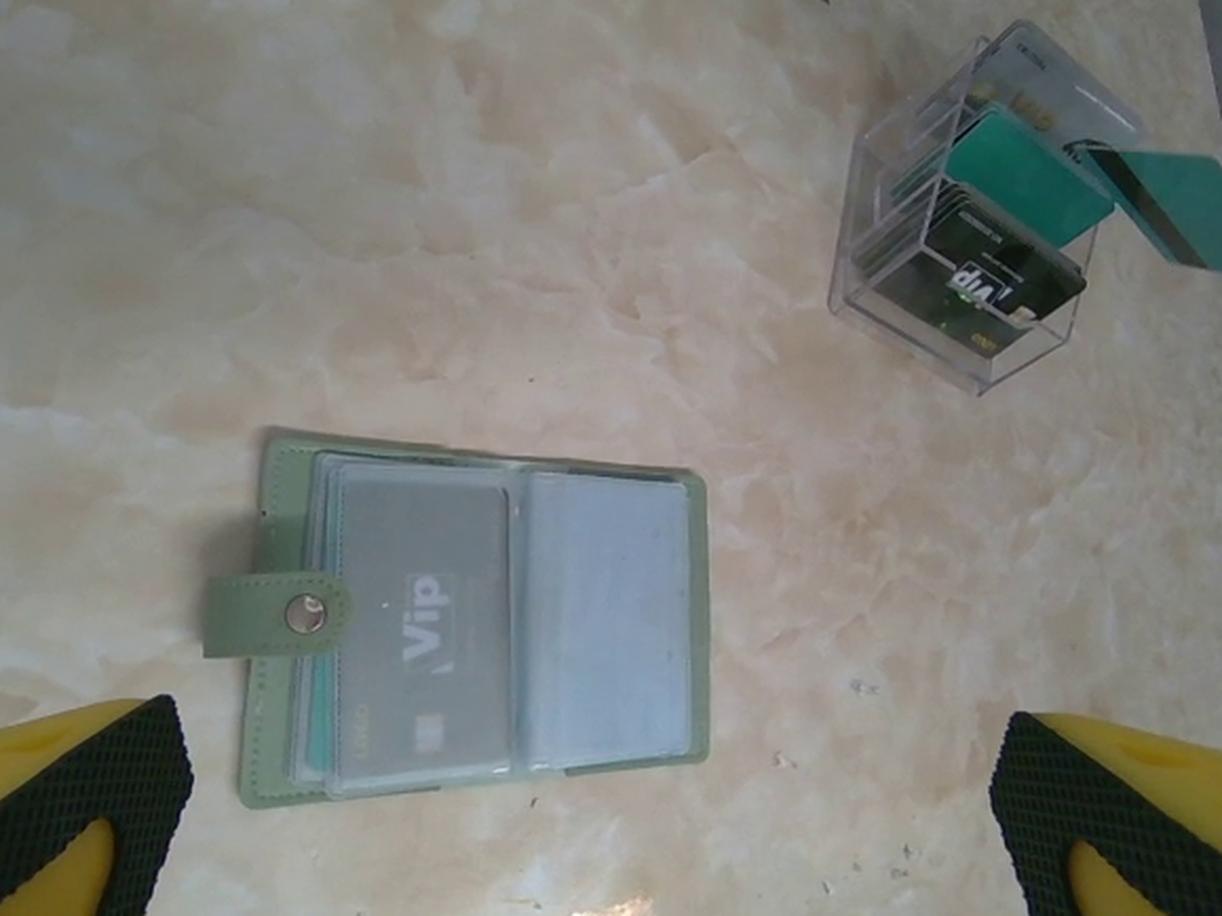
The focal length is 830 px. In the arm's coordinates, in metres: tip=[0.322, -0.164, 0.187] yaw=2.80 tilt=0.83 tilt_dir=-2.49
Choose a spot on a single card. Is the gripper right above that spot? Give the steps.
Single card: pixel (421, 640)
Spot straight below the gripper: (287, 671)
Gap right in the picture ≈ 0.038 m
Gap up in the picture ≈ 0.008 m
Picture right, in the arm's axes = (cos(yaw), sin(yaw)) = (cos(2.80), sin(2.80)) = (-0.942, 0.335)
Picture up, in the arm's axes = (-sin(yaw), cos(yaw)) = (-0.335, -0.942)
Move = gap right × picture right + gap up × picture up = 0.038 × (-0.942, 0.335) + 0.008 × (-0.335, -0.942) = (-0.038, 0.005) m
Target = tip + move = (0.322, -0.164) + (-0.038, 0.005) = (0.284, -0.159) m
Length of the move = √((-0.038)² + 0.005²) = 0.038 m
Lined up (within 0.02 m)? 0.038 ≥ 0.02, so no
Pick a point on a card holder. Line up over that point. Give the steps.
Card holder: pixel (478, 619)
Spot straight below the gripper: (287, 671)
Gap right in the picture ≈ 0.057 m
Gap up in the picture ≈ 0.015 m
Picture right, in the arm's axes = (cos(yaw), sin(yaw)) = (cos(2.80), sin(2.80)) = (-0.942, 0.335)
Picture up, in the arm's axes = (-sin(yaw), cos(yaw)) = (-0.335, -0.942)
Move = gap right × picture right + gap up × picture up = 0.057 × (-0.942, 0.335) + 0.015 × (-0.335, -0.942) = (-0.059, 0.005) m
Target = tip + move = (0.322, -0.164) + (-0.059, 0.005) = (0.263, -0.159) m
Length of the move = √((-0.059)² + 0.005²) = 0.059 m
Already lined up (within 0.02 m)? 0.059 ≥ 0.02, so no
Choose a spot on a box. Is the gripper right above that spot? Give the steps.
Box: pixel (864, 271)
Spot straight below the gripper: (287, 671)
Gap right in the picture ≈ 0.229 m
Gap up in the picture ≈ 0.166 m
Picture right, in the arm's axes = (cos(yaw), sin(yaw)) = (cos(2.80), sin(2.80)) = (-0.942, 0.335)
Picture up, in the arm's axes = (-sin(yaw), cos(yaw)) = (-0.335, -0.942)
Move = gap right × picture right + gap up × picture up = 0.229 × (-0.942, 0.335) + 0.166 × (-0.335, -0.942) = (-0.271, -0.080) m
Target = tip + move = (0.322, -0.164) + (-0.271, -0.080) = (0.051, -0.244) m
Length of the move = √((-0.271)² + (-0.080)²) = 0.283 m
Lined up (within 0.02 m)? 0.283 ≥ 0.02, so no
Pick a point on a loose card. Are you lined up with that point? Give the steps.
Loose card: pixel (1172, 207)
Spot straight below the gripper: (287, 671)
Gap right in the picture ≈ 0.274 m
Gap up in the picture ≈ 0.162 m
Picture right, in the arm's axes = (cos(yaw), sin(yaw)) = (cos(2.80), sin(2.80)) = (-0.942, 0.335)
Picture up, in the arm's axes = (-sin(yaw), cos(yaw)) = (-0.335, -0.942)
Move = gap right × picture right + gap up × picture up = 0.274 × (-0.942, 0.335) + 0.162 × (-0.335, -0.942) = (-0.312, -0.061) m
Target = tip + move = (0.322, -0.164) + (-0.312, -0.061) = (0.010, -0.225) m
Length of the move = √((-0.312)² + (-0.061)²) = 0.318 m
Lined up (within 0.02 m)? 0.318 ≥ 0.02, so no
